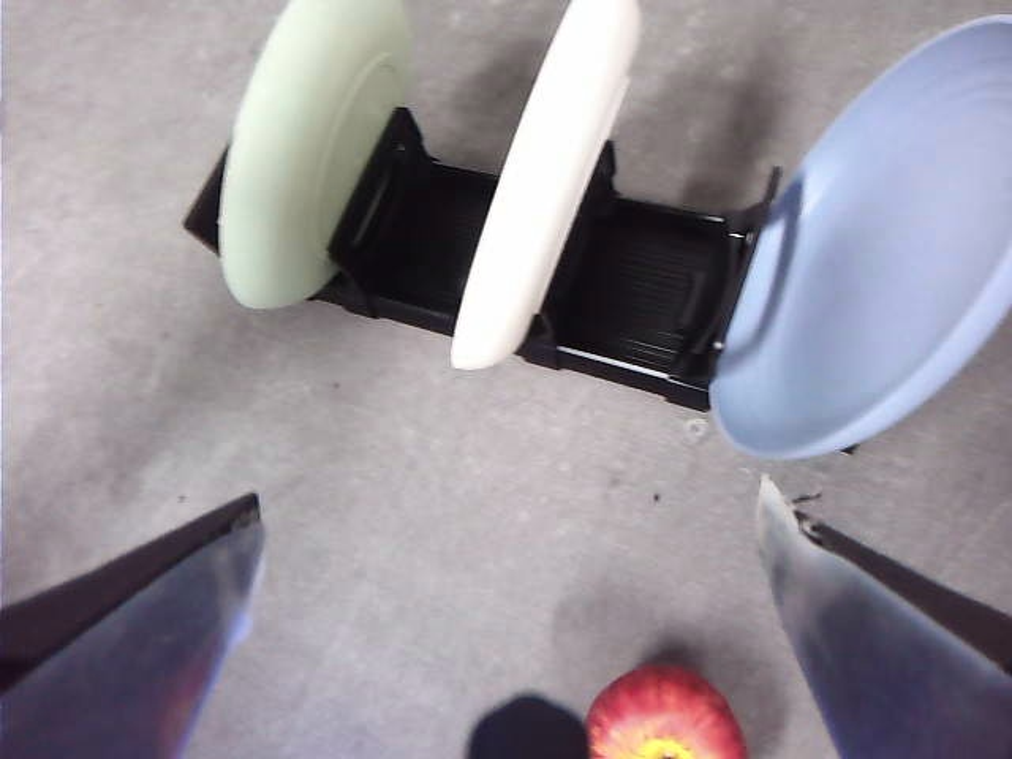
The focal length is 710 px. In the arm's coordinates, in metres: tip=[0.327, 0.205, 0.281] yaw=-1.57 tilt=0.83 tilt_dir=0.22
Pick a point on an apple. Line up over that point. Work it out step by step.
Apple: at (658, 712)
Going straight down, the gripper lands at: (629, 639)
Offset right in the picture ≈ 0.014 m
Offset up in the picture ≈ -0.033 m
Picture right, in the arm's axes = (cos(yaw), sin(yaw)) = (cos(-1.57), sin(-1.57)) = (0.001, -1.000)
Picture up, in the arm's axes = (-sin(yaw), cos(yaw)) = (1.000, 0.001)
Move = offset right × picture right + offset up × picture up = 0.014 × (0.001, -1.000) + (-0.033) × (1.000, 0.001) = (-0.033, -0.014) m
New position = tip + move = (0.327, 0.205) + (-0.033, -0.014) = (0.294, 0.191) m
Distance to move = √((-0.033)² + (-0.014)²) = 0.036 m
Lined up before moving (within 0.02 m)? 0.036 ≥ 0.02, so no
